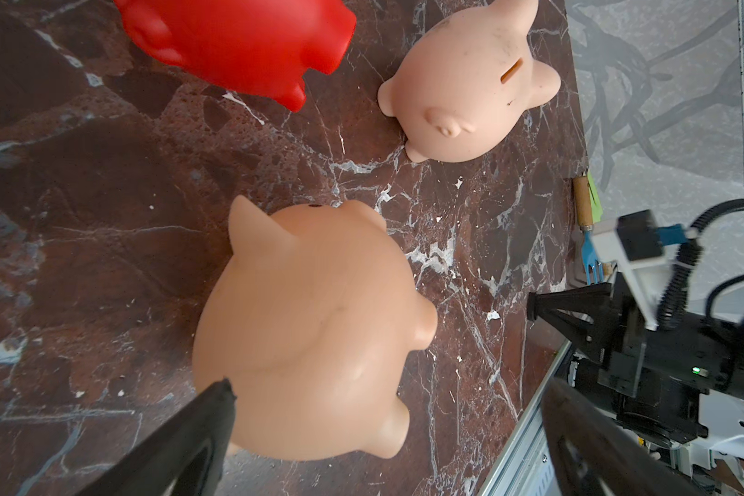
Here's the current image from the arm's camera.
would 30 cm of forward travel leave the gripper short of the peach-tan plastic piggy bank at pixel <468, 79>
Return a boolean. False
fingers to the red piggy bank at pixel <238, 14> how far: Around 13.9 cm
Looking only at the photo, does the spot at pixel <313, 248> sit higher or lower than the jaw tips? Higher
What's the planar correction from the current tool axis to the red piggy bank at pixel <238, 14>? Left by 5.7 cm / up by 10.1 cm
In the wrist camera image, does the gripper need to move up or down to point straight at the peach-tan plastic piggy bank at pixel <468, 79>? Up
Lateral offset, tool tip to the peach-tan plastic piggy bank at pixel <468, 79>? Right by 5.5 cm
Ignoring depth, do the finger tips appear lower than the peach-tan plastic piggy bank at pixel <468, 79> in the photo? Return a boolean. True
